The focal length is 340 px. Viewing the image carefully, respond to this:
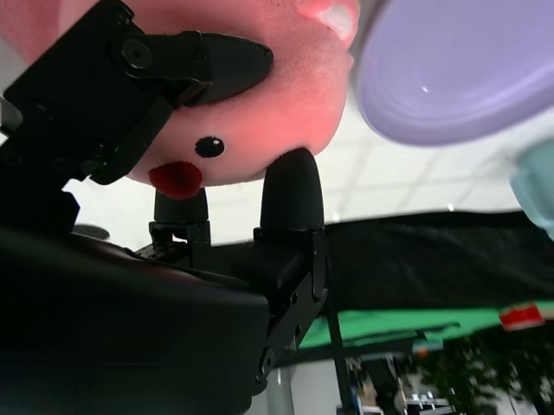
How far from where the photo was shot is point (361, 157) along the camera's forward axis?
0.35 metres

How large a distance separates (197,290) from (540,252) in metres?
1.08

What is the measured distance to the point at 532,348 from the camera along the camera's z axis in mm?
4155

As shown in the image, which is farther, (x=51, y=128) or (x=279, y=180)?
(x=279, y=180)

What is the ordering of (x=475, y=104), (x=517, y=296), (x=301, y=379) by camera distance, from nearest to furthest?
(x=475, y=104)
(x=517, y=296)
(x=301, y=379)

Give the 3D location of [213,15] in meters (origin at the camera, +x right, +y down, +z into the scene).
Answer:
(-0.021, -0.061, 0.107)

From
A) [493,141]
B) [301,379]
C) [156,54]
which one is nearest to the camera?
[156,54]

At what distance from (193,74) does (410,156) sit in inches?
12.61

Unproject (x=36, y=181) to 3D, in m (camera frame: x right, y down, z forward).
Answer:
(-0.047, -0.006, 0.065)

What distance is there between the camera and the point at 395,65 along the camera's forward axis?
23.6cm

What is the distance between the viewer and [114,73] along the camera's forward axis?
0.07 meters

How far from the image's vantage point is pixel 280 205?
120 mm

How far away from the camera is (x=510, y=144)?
0.36 meters

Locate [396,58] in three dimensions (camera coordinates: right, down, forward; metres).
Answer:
(0.080, -0.104, 0.232)

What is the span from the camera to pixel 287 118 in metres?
0.12

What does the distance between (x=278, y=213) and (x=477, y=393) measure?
5259mm

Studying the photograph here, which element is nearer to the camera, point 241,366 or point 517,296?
point 241,366

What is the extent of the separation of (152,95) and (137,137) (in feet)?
0.03

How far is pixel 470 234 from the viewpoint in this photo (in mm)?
842

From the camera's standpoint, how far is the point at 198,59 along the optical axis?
0.08 m

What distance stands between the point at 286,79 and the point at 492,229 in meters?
0.93

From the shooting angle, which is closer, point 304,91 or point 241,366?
point 241,366

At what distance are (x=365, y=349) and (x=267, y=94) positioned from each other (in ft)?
4.17
